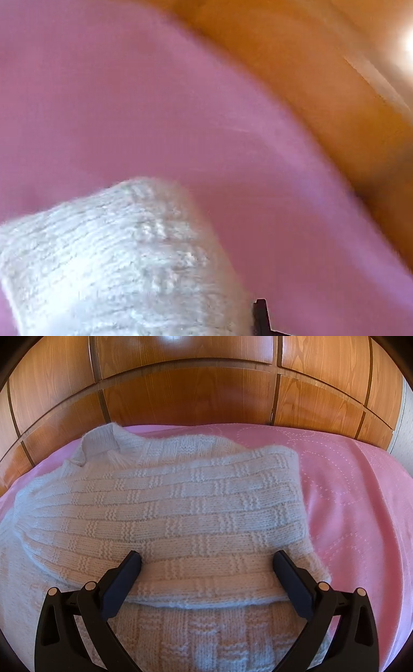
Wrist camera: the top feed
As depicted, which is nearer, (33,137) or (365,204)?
(33,137)

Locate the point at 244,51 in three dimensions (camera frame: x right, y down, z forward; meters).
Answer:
(0.049, -0.169, 0.454)

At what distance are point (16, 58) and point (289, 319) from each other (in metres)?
0.283

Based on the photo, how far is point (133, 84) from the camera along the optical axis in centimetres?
27.1

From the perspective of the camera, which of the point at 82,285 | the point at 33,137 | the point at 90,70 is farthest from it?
the point at 90,70

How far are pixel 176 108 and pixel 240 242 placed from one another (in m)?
0.127

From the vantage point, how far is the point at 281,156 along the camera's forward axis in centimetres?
32.3

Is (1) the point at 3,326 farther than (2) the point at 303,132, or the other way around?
(2) the point at 303,132

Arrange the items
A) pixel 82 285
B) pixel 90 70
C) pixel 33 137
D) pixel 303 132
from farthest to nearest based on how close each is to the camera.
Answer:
pixel 303 132, pixel 90 70, pixel 33 137, pixel 82 285

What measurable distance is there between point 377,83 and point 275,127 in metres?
0.144

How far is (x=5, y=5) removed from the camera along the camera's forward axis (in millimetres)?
253

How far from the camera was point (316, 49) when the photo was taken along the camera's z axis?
1.289 ft

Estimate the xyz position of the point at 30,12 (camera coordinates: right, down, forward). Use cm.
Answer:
(-17.1, -15.7, 26.3)

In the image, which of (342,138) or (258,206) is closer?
(258,206)

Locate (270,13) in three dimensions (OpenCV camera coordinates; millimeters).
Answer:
(82, -218, 419)

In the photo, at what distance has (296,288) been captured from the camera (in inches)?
8.77

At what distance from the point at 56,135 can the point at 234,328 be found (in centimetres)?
16.8

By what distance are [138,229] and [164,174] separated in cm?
10.3

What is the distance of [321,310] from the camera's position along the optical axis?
22.2 centimetres

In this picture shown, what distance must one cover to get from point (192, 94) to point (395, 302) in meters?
0.290

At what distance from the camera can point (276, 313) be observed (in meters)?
0.200

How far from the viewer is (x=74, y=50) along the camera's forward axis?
0.261 metres

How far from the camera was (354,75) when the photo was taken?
37.0cm
